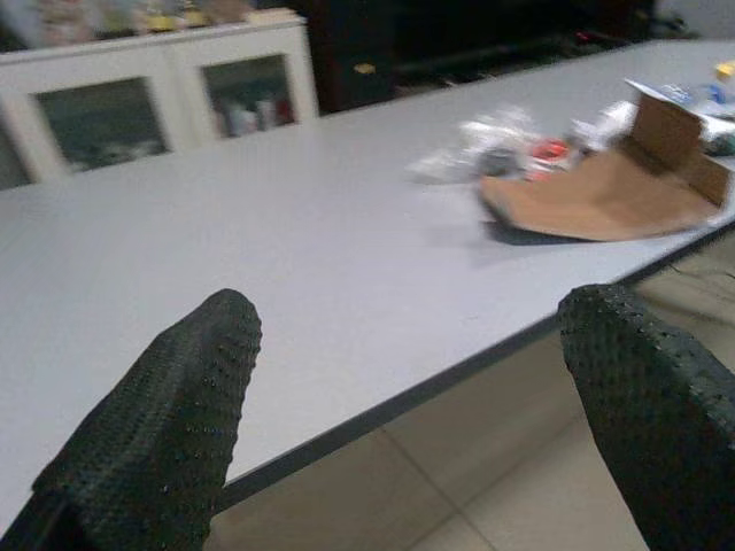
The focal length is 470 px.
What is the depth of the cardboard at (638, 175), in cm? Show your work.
True size ≈ 15.4 cm
Endpoints: (535, 231), (698, 144)
Size in the image = √((698 - 535)² + (231 - 144)²) = 185 px
Distance from the camera = focal length · true size / size in the image = 470 · 15.4 / 185 = 39.1 cm
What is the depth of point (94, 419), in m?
0.061
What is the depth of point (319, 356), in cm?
29.2
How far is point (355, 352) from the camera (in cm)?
29.2
